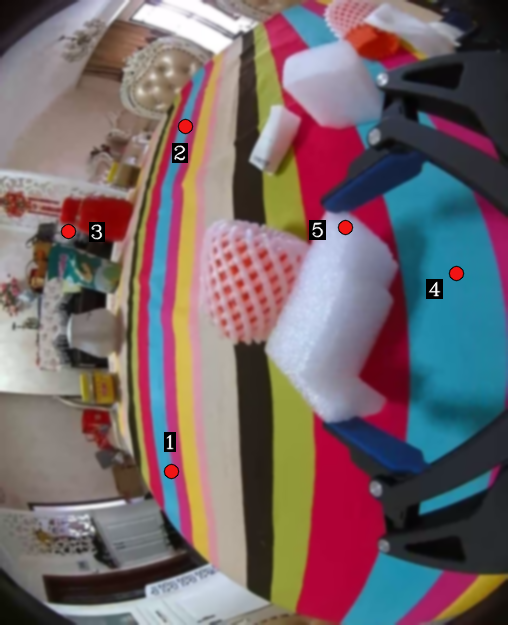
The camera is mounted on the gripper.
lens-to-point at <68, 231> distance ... 185.0 cm
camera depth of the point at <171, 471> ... 31.6 cm
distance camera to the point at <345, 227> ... 10.7 cm
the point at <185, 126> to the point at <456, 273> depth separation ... 32.5 cm
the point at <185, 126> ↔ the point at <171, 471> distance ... 71.3 cm
